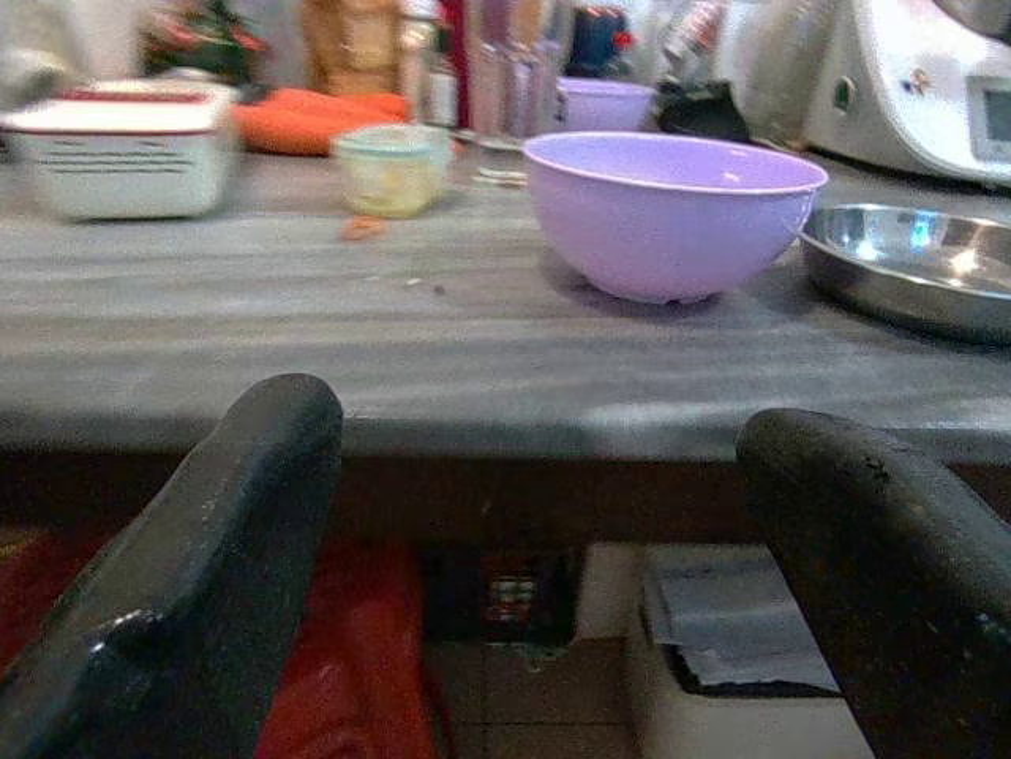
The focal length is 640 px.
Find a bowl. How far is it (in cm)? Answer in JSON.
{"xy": [673, 214], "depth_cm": 25.6}
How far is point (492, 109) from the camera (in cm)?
48.9
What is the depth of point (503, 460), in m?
0.226
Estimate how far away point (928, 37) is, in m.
0.592
